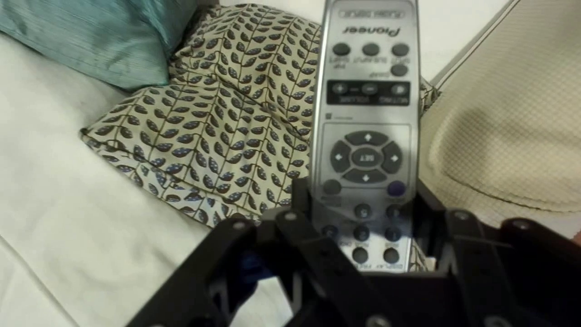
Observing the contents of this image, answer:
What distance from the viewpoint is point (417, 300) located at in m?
0.09

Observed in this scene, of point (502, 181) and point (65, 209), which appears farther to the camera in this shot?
point (502, 181)

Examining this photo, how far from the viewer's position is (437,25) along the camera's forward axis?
22.01 inches

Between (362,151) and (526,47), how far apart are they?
0.45m

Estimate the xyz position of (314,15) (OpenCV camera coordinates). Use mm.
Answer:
(37, -259, 576)

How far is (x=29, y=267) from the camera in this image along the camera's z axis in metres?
0.34

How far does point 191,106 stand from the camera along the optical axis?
1.409ft

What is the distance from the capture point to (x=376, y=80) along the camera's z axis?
5.74 inches

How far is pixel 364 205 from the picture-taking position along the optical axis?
5.74 inches

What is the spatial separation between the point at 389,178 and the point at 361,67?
1.98 inches

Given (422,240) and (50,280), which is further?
(50,280)

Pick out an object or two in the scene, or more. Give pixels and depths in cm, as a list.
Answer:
- grey remote control [369, 114]: 14.5 cm

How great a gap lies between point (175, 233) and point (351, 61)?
32.2cm

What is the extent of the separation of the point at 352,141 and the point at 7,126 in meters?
0.42

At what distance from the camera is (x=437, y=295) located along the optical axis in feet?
0.29

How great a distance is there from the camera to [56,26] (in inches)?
16.50

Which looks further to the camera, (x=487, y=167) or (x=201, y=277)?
(x=487, y=167)

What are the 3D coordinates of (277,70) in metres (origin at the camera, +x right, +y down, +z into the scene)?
(-0.022, -0.136, 0.477)
